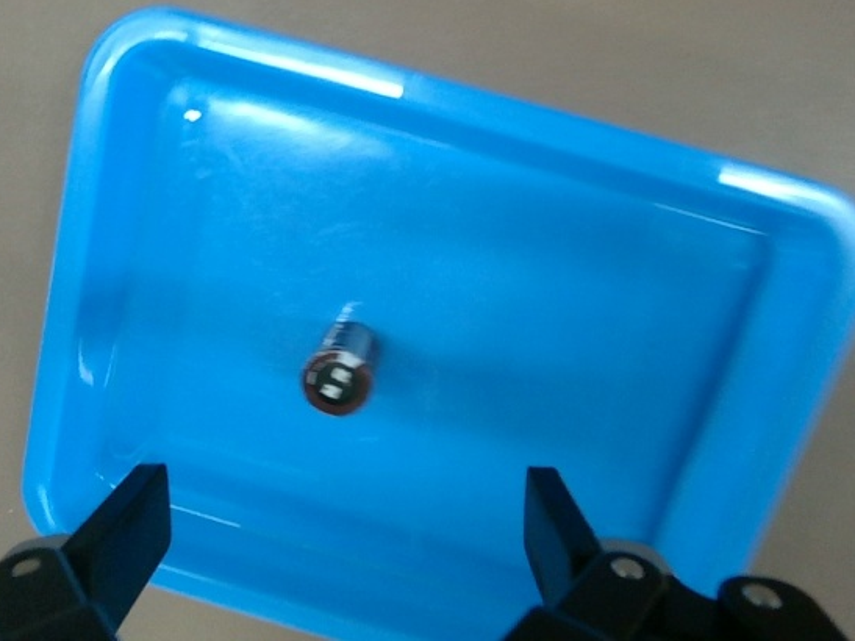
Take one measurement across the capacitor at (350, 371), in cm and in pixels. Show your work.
Physical size ≈ 2.7 cm
Opposite edges: (315, 354), (372, 382)
Size in the image = sqrt((372 - 315)^2 + (382 - 354)^2) = 64 px
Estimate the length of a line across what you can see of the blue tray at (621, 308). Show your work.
Physical size ≈ 33.2 cm
Opposite edges: (54, 266), (788, 468)
Size in the image = sqrt((788 - 54)^2 + (468 - 266)^2) = 761 px
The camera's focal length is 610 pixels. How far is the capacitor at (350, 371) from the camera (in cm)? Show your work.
Distance = focal length * physical size / size in the image = 610 * 2.7 / 64 = 25.7 cm
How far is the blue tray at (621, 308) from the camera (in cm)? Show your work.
Distance = focal length * physical size / size in the image = 610 * 33.2 / 761 = 26.6 cm
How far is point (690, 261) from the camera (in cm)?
27.3
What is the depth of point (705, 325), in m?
0.279
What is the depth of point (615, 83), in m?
0.262
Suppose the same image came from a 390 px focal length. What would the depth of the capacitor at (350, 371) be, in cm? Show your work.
Distance = focal length * physical size / size in the image = 390 * 2.7 / 64 = 16.5 cm
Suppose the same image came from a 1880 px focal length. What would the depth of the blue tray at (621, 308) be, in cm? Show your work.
Distance = focal length * physical size / size in the image = 1880 * 33.2 / 761 = 82.0 cm
